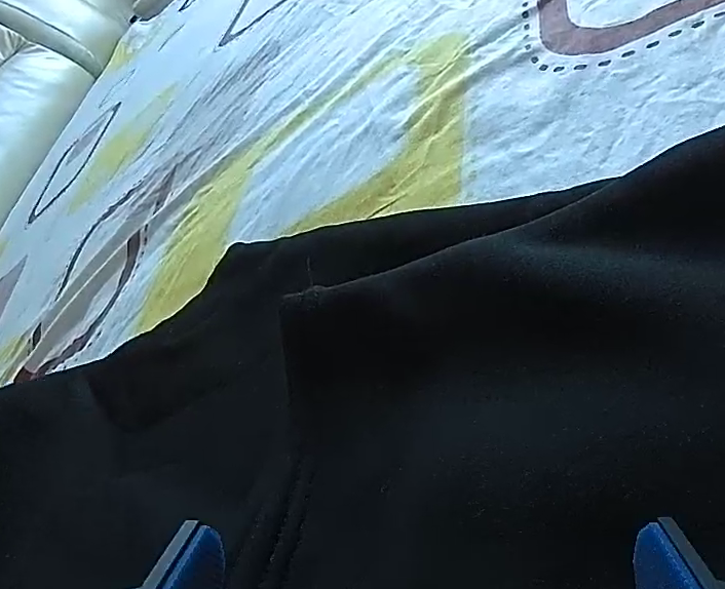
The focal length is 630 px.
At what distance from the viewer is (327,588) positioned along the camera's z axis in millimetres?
163

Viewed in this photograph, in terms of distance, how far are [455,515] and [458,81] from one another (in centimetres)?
23.4

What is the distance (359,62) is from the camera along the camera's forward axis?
1.372 feet

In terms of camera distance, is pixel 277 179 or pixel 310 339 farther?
pixel 277 179

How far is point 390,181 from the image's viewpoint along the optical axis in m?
0.296

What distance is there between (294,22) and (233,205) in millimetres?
298

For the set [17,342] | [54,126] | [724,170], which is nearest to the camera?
[724,170]

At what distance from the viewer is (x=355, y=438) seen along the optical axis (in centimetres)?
18.9

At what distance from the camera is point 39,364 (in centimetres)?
52.7

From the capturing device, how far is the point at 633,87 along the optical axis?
227 mm

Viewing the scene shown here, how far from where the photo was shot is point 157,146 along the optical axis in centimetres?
66.6

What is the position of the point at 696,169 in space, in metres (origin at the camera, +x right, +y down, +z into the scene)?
(0.088, -0.036, 0.151)

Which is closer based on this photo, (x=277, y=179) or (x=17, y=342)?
(x=277, y=179)

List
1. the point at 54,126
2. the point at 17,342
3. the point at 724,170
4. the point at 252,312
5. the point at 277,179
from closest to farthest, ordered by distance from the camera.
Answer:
the point at 724,170 < the point at 252,312 < the point at 277,179 < the point at 17,342 < the point at 54,126

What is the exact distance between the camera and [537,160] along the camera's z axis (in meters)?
0.238

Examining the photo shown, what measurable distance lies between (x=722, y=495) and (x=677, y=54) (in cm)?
18.6

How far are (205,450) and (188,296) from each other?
12.7cm

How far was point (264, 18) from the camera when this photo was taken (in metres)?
0.705

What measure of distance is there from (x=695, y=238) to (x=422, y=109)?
196mm

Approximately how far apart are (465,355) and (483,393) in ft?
0.048

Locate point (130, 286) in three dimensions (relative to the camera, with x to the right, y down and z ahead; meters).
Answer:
(-0.176, -0.009, 0.458)

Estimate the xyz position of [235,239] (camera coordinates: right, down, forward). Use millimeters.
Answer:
(-76, -34, 374)

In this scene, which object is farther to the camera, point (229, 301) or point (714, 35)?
point (229, 301)
